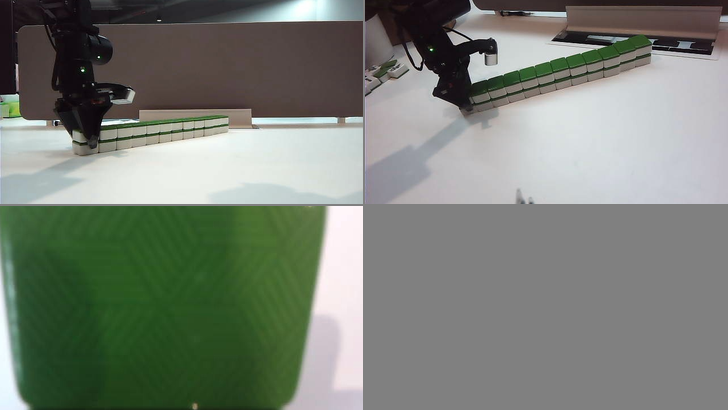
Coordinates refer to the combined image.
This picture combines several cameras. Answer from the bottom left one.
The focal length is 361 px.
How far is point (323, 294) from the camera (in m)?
0.098
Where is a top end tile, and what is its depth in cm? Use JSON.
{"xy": [157, 298], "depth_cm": 5.1}
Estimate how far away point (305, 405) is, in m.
0.109
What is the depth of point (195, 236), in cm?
4.8
